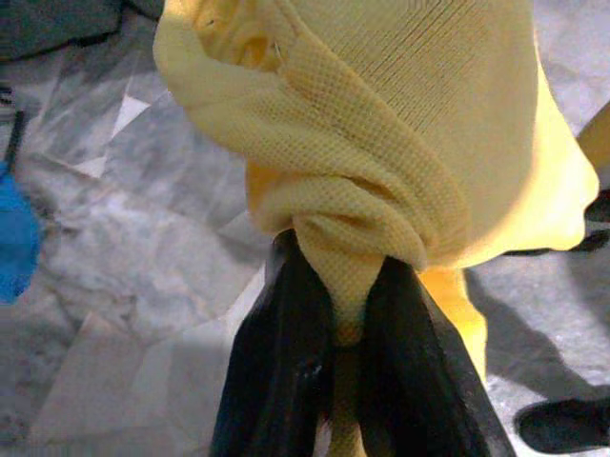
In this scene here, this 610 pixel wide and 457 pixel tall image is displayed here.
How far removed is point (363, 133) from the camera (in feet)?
0.226

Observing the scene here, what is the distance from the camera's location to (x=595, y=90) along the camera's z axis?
2.402 feet

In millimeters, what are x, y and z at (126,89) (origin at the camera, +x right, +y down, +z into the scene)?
(-515, -393, 1088)

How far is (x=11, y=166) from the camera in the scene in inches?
44.38

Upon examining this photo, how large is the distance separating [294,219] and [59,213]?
118.2cm

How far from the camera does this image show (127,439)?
82.9 cm

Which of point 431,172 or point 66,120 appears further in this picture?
point 66,120

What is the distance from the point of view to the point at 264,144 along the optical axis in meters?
0.072

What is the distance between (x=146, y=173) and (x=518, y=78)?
1.010 m

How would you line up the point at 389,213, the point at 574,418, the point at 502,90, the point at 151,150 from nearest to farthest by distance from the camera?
the point at 389,213
the point at 502,90
the point at 574,418
the point at 151,150

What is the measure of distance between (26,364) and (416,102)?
1.195m

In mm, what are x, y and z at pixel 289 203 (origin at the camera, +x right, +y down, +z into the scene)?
(-3, -5, 71)

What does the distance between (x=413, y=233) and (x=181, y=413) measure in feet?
2.869

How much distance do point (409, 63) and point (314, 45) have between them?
0.020 metres

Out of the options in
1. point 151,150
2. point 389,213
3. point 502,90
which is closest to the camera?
point 389,213

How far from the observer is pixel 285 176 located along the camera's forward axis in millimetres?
75

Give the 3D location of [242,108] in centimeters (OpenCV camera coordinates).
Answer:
(-1.3, -2.4, 7.8)

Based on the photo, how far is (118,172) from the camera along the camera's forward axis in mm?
1015

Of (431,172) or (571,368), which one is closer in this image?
(431,172)

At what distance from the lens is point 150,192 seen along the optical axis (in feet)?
3.170

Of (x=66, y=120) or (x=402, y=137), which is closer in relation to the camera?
(x=402, y=137)

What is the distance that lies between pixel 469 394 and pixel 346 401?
0.022 meters

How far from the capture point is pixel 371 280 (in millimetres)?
67
